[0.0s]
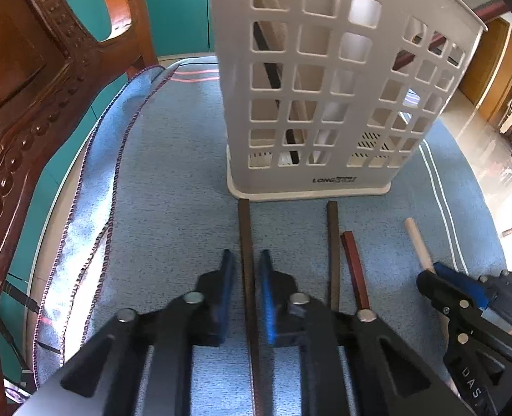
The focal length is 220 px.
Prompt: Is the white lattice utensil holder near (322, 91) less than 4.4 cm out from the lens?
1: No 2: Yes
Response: 1: No

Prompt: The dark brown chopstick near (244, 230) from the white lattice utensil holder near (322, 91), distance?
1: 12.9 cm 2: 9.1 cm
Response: 2: 9.1 cm

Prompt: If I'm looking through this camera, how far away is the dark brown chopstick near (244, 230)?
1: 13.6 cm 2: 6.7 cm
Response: 1: 13.6 cm

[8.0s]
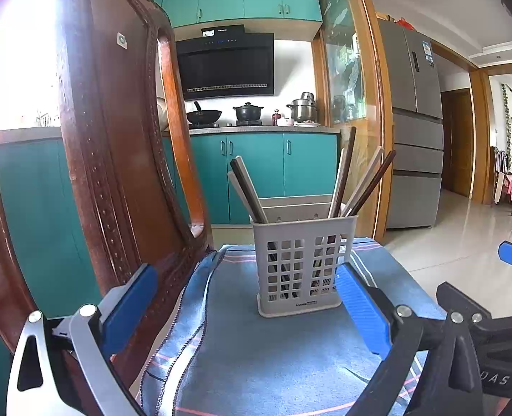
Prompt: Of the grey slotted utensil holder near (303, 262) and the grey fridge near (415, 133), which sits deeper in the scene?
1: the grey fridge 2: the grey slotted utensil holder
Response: 1: the grey fridge

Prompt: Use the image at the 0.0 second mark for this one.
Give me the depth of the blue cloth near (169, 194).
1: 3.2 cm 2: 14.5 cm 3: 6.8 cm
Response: 2: 14.5 cm

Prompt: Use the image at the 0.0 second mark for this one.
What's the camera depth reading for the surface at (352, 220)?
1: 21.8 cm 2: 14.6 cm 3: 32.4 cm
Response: 2: 14.6 cm

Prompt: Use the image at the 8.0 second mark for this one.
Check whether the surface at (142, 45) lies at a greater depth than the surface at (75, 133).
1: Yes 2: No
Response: 1: Yes

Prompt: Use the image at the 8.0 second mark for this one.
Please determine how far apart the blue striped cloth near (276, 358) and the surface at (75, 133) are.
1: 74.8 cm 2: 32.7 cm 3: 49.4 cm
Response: 2: 32.7 cm

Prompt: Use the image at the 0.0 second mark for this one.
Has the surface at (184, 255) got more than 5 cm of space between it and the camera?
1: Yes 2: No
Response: 1: Yes

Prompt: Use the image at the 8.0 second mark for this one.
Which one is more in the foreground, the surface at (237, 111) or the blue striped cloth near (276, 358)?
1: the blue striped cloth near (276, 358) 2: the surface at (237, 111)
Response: 1: the blue striped cloth near (276, 358)

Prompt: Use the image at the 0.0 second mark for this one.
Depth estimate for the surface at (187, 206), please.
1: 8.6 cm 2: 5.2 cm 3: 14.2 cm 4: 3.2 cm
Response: 3: 14.2 cm

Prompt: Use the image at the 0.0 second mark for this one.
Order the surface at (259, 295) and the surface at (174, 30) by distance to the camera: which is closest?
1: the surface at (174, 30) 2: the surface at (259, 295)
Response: 2: the surface at (259, 295)

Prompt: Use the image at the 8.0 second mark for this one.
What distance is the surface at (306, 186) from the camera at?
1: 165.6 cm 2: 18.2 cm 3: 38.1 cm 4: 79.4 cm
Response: 1: 165.6 cm

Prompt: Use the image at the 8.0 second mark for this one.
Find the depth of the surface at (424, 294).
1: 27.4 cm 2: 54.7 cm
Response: 1: 27.4 cm

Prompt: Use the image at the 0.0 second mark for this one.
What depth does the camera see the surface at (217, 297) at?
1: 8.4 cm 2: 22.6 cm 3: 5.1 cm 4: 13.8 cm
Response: 1: 8.4 cm

